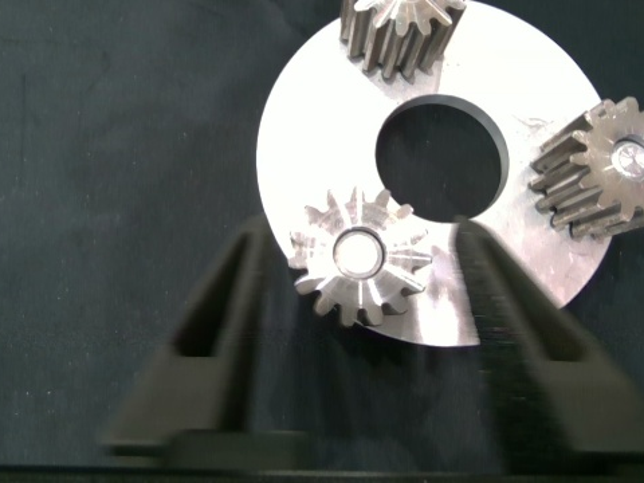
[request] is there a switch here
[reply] No.
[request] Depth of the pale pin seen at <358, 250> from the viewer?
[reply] About 120 millimetres.
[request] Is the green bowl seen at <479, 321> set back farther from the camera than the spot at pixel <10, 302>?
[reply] Can't see any green bowl.
